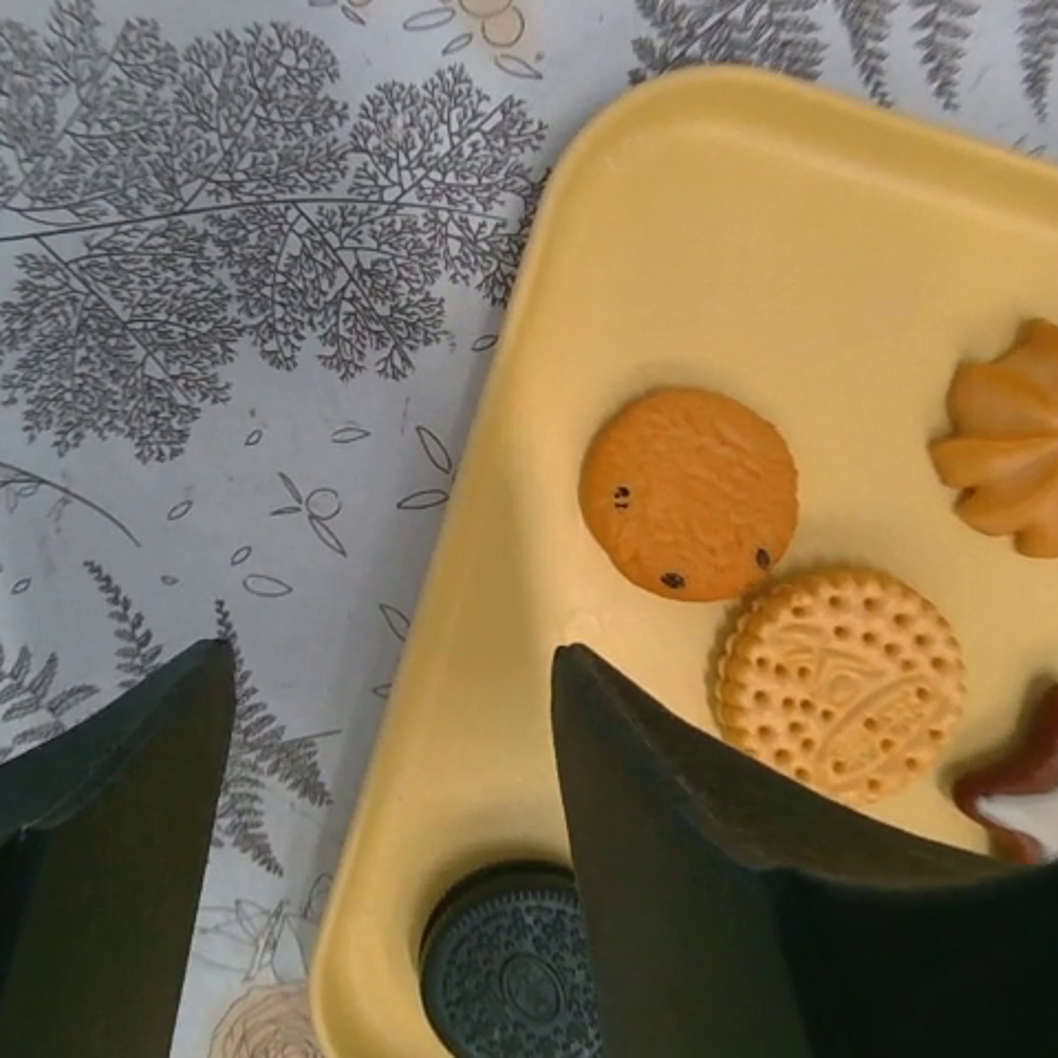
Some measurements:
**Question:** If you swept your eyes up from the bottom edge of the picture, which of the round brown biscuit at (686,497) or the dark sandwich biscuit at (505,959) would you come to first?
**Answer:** the dark sandwich biscuit

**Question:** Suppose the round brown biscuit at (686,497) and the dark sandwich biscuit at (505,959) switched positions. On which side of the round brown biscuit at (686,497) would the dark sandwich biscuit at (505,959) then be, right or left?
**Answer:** right

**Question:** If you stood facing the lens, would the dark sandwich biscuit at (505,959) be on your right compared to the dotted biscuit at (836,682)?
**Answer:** yes

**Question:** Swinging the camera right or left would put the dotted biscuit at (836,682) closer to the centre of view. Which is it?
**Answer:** right

